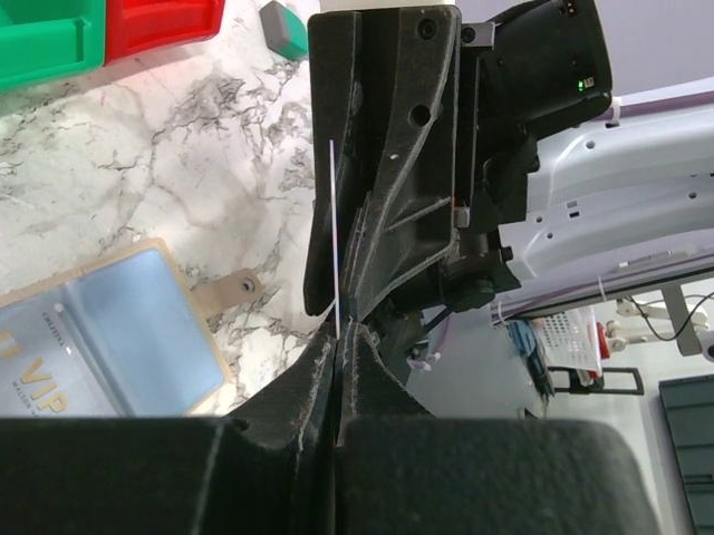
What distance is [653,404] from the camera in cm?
251.9

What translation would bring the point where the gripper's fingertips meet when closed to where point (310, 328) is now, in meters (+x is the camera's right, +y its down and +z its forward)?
(-0.036, 0.032, 0.267)

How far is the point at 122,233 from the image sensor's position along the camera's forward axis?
290 mm

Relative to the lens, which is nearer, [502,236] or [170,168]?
[170,168]

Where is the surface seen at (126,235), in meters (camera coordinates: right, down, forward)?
(-0.138, -0.019, 0.291)

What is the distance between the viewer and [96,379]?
0.802 ft

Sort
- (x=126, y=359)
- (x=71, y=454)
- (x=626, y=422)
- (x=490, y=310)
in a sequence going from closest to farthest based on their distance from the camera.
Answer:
(x=71, y=454)
(x=126, y=359)
(x=490, y=310)
(x=626, y=422)

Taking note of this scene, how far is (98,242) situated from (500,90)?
0.786 feet

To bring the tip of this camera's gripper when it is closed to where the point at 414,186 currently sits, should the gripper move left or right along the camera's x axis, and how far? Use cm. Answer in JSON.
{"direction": "right", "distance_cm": 2.9}

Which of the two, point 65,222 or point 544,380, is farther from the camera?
point 544,380

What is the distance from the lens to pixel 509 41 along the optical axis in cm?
24.9

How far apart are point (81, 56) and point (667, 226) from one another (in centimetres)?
42.0

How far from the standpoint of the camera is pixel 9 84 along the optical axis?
0.225 meters

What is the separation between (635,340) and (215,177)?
1383 mm

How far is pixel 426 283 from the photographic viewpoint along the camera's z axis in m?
0.492

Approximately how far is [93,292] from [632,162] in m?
0.339

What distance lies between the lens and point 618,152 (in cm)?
31.2

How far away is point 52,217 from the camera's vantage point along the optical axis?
258 mm

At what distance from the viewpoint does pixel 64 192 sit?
266 millimetres

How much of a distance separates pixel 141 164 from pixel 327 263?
20.2 cm

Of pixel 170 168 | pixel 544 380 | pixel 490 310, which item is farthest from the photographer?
pixel 544 380

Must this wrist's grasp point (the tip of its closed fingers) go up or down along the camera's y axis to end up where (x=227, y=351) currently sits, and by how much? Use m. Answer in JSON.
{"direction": "down", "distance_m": 0.037}

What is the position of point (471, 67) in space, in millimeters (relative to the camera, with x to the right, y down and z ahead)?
(49, -86, 206)

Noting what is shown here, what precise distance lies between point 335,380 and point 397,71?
0.132 m

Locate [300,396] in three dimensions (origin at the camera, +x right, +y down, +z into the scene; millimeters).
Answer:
(-10, 23, 87)

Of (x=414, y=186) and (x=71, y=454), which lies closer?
(x=71, y=454)

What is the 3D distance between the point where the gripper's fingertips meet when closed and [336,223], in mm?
46
